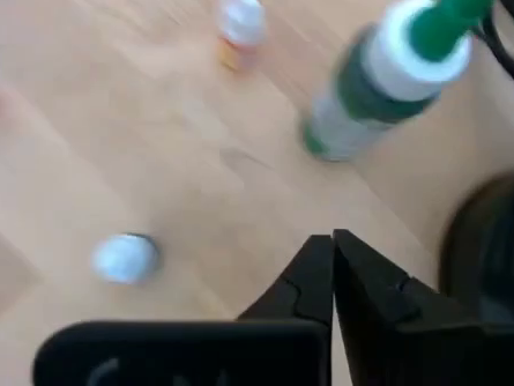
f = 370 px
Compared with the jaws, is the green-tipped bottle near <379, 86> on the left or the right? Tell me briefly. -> Hmm, right.
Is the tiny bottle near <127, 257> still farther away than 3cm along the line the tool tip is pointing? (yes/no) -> no
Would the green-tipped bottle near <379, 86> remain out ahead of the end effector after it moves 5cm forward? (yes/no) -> no
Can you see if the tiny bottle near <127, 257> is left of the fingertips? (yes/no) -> yes
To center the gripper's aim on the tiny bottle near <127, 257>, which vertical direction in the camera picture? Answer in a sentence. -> I'd say down.
